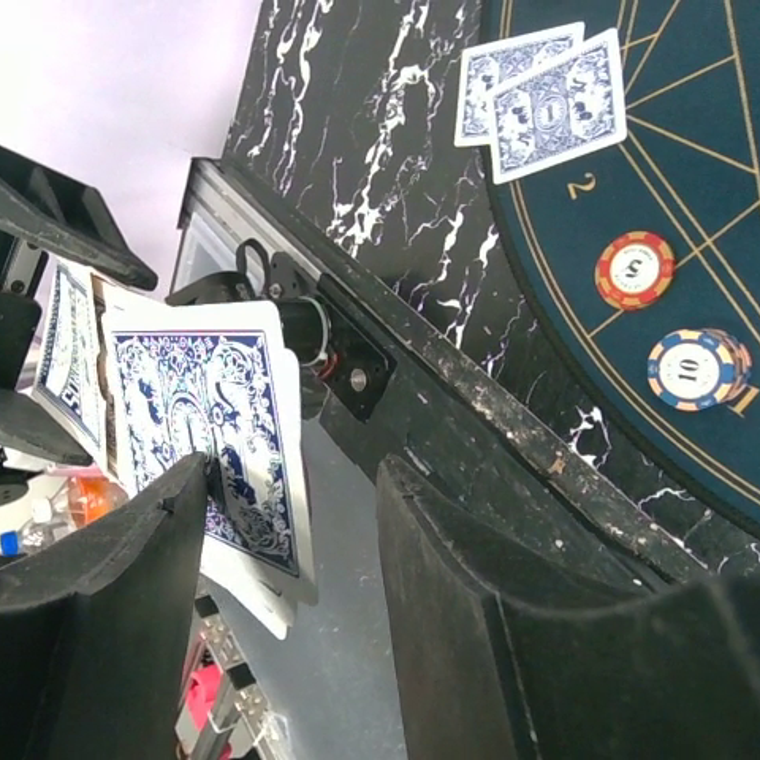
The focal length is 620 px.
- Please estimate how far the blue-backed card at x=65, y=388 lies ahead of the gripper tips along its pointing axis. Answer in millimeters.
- Looks like 64 millimeters.
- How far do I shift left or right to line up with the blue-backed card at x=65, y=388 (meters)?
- Around 0.083 meters left.
